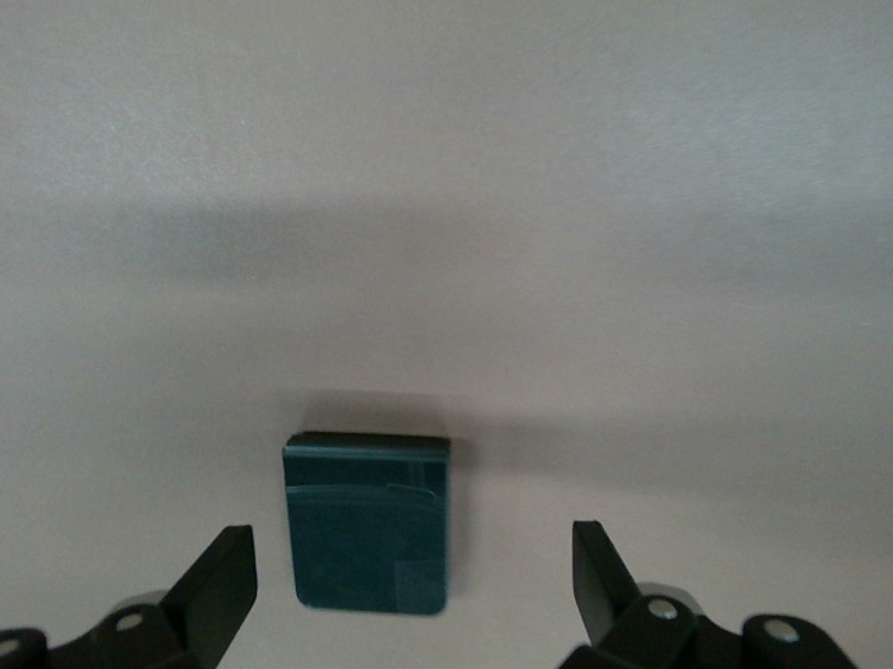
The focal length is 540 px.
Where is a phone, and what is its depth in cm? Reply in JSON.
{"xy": [366, 520], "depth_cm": 22.9}
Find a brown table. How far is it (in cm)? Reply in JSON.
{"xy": [447, 209], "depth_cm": 21.2}
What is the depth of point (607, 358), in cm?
22.2
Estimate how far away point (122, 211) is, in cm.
22.2
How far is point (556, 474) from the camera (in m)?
0.24
